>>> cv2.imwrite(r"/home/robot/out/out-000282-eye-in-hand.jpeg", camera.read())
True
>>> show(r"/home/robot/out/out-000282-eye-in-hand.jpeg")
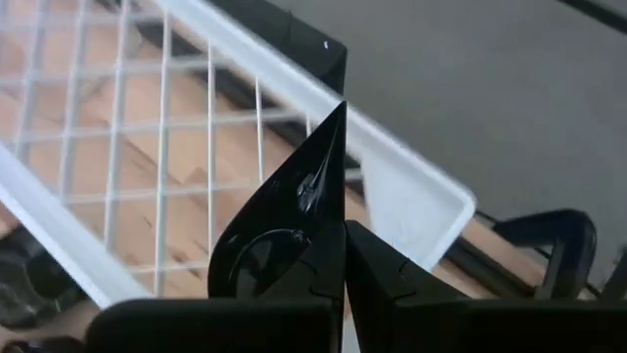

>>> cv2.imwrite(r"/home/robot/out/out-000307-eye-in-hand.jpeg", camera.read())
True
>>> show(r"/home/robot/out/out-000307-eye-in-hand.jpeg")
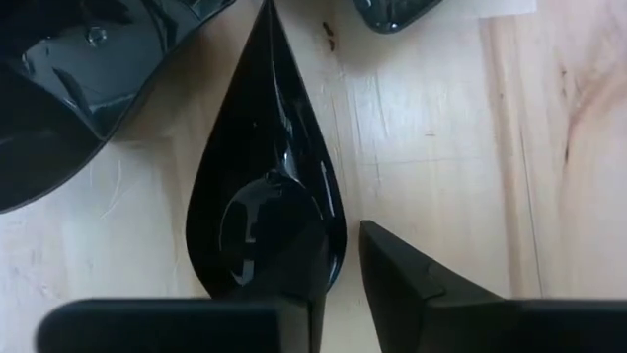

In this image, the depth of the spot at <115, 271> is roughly 116 millimeters.
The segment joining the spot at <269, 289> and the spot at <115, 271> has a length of 84 millimeters.
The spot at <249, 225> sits 101 millimeters from the camera.
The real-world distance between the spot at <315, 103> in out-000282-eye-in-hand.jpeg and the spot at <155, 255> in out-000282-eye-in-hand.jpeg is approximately 226 millimeters.
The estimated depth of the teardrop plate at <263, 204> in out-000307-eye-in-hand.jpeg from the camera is 101 millimeters.
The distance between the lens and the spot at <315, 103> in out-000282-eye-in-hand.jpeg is 160 millimeters.
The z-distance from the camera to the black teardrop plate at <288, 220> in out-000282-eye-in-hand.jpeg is 115 millimeters.
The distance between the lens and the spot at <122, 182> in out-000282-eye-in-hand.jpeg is 312 millimeters.
